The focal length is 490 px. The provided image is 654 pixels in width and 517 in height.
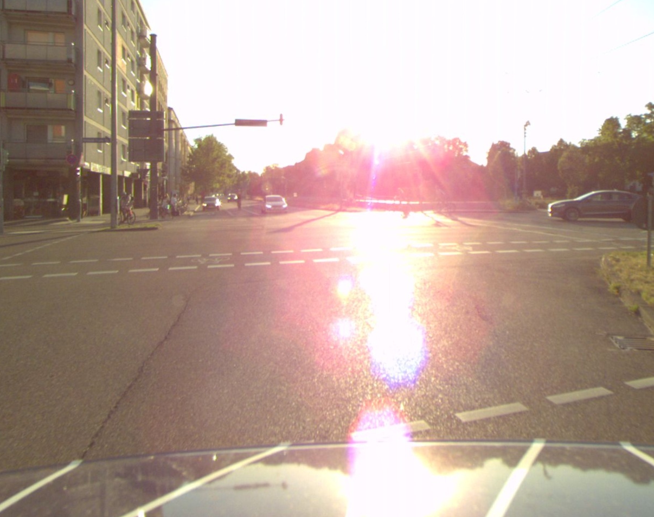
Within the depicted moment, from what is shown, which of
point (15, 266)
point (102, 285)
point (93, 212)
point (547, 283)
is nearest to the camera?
point (547, 283)

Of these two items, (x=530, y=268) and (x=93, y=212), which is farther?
(x=93, y=212)

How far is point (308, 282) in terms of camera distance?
877cm

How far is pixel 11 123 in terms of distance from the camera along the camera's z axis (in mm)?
30057

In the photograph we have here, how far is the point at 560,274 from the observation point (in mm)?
8656

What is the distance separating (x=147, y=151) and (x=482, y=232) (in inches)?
906

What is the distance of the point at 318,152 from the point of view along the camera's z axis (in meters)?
52.1

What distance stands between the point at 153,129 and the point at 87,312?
86.8 feet

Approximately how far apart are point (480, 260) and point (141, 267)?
7.31 metres

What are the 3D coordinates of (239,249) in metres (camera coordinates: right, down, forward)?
(-2.24, -0.33, 13.64)

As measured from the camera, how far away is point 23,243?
16.6m

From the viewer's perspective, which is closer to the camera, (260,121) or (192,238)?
(192,238)

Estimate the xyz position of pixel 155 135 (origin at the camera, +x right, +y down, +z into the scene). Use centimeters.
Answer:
(-1055, -782, 3134)

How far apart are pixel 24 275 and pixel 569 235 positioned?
1526cm

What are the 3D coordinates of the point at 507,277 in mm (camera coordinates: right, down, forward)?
(3220, 308, 8513)

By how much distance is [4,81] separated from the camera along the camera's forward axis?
29.3 m

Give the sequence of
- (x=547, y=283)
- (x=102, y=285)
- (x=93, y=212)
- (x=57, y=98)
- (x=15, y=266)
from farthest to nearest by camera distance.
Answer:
(x=93, y=212) → (x=57, y=98) → (x=15, y=266) → (x=102, y=285) → (x=547, y=283)

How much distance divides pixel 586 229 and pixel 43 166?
29.5 metres

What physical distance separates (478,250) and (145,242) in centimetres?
1015

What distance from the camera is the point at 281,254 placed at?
1247 cm

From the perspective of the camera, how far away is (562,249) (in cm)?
1234

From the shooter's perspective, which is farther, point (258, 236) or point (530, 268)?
point (258, 236)

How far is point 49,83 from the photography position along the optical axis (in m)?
30.2
